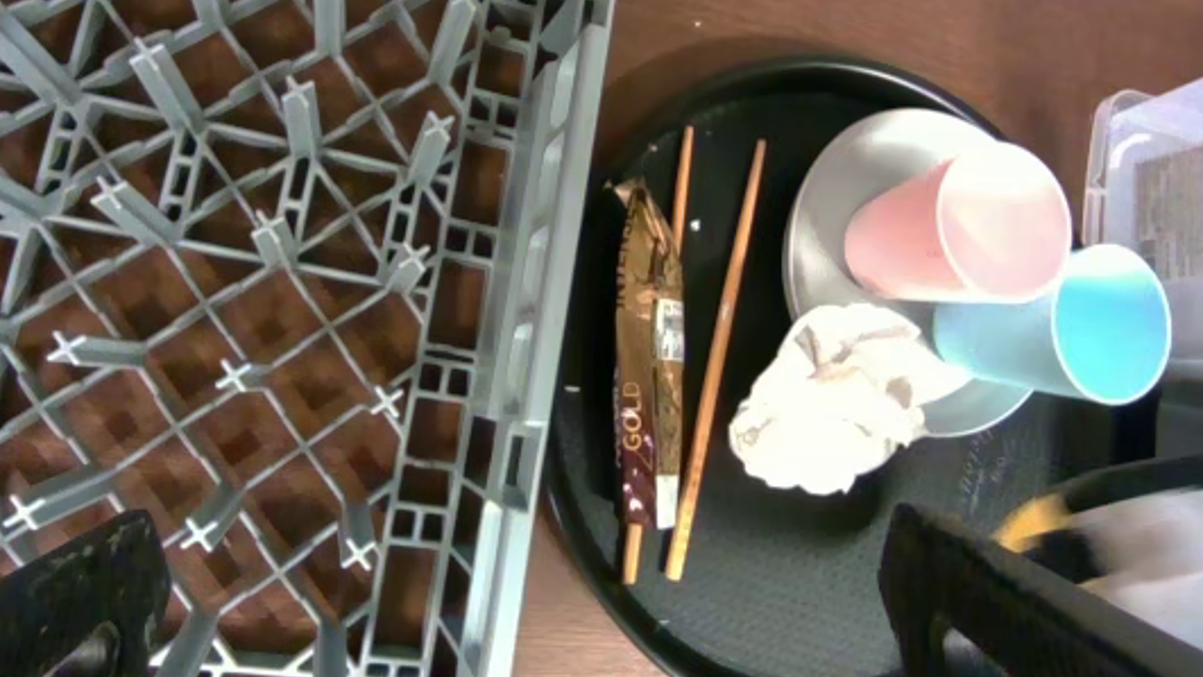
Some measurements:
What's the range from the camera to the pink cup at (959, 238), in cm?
approximately 33.8 cm
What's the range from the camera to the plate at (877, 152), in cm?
approximately 41.6 cm
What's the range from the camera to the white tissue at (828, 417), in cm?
approximately 35.3 cm
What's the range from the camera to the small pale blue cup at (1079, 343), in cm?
approximately 36.6 cm
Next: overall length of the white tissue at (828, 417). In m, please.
approximately 0.105 m
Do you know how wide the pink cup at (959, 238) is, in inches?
approximately 2.7 in
